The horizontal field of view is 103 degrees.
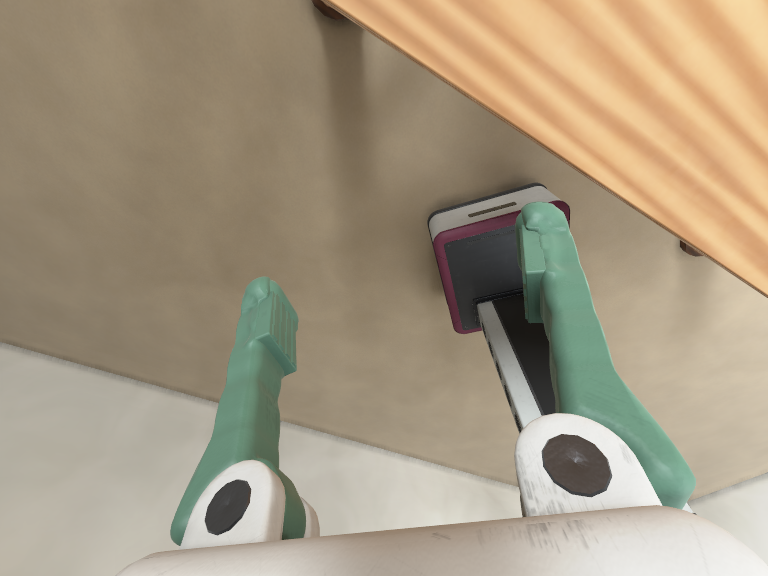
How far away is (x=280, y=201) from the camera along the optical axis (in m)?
1.085

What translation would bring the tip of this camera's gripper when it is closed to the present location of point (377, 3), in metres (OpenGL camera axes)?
(-0.010, 0.208, -0.098)

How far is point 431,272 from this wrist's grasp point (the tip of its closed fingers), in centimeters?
113.0

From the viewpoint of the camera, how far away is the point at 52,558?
3.696 feet

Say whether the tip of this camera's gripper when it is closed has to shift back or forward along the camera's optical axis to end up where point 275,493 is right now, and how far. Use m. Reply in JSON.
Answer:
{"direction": "back", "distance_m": 0.074}

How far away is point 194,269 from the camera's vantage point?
125.6 centimetres

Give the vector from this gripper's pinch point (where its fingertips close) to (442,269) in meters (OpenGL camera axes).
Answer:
(0.178, 0.050, -0.825)

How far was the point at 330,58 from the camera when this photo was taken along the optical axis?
84.8cm

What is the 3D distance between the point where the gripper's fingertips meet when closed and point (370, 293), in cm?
118.1

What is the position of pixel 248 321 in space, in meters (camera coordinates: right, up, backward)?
(-0.052, -0.013, -0.118)

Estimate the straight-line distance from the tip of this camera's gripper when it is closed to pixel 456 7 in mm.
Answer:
233

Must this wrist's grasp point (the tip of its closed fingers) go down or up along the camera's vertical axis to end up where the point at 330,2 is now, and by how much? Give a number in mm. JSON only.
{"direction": "up", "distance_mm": 209}

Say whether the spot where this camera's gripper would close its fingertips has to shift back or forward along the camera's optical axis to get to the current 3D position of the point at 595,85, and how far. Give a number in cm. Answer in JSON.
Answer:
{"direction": "forward", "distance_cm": 12.6}

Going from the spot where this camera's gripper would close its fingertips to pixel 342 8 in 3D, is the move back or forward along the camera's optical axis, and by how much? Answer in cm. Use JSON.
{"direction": "forward", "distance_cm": 10.0}

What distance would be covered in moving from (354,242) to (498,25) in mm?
957

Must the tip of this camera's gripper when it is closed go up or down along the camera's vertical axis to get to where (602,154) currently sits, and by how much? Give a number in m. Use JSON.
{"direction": "up", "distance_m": 0.119}

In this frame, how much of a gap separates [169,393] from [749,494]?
13.012 ft

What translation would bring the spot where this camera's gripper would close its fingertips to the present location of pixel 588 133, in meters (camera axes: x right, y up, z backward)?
(0.183, 0.134, -0.147)

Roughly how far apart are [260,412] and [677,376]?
2.214 metres

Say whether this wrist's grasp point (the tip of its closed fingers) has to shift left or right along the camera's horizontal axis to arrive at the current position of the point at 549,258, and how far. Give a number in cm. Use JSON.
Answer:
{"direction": "right", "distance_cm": 4.6}
